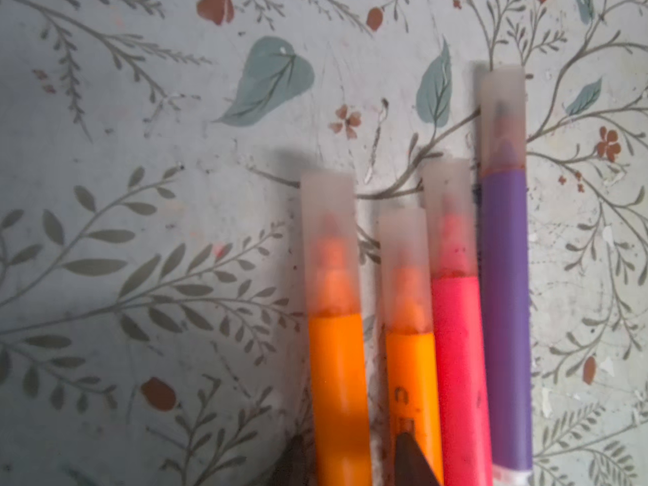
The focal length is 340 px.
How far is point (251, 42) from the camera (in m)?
0.102
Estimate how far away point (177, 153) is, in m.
0.093
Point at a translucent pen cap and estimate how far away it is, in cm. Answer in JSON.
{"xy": [504, 82], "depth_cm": 12.2}
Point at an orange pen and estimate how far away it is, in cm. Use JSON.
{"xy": [337, 359], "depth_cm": 9.0}
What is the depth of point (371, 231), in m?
0.111
